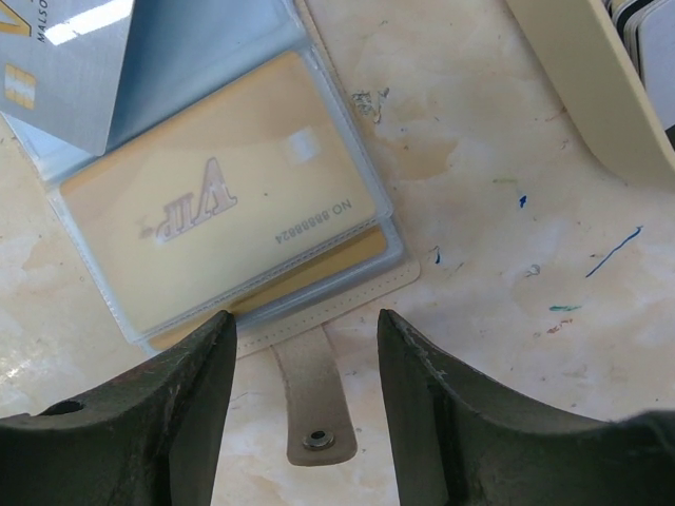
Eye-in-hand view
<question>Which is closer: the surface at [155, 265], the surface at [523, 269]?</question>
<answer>The surface at [155, 265].</answer>
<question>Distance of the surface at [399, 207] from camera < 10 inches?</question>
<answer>Yep.</answer>
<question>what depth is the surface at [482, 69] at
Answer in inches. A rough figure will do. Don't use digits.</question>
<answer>Six inches.</answer>
